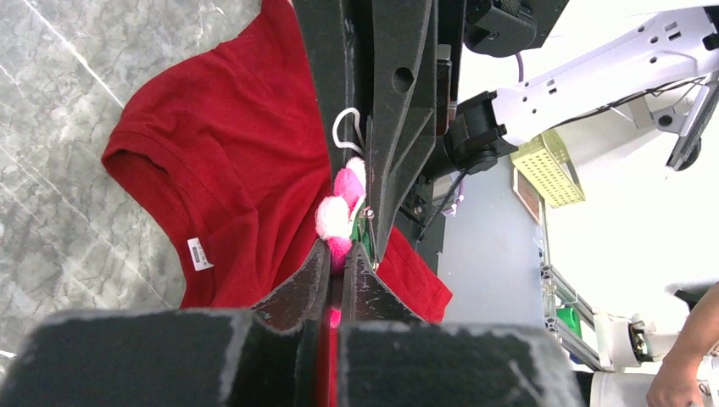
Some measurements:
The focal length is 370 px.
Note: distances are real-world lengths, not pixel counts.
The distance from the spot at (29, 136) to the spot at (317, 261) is 0.24 meters.
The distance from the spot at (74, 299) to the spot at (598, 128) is 1.11 meters.
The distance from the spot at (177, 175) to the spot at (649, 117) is 0.91 meters.
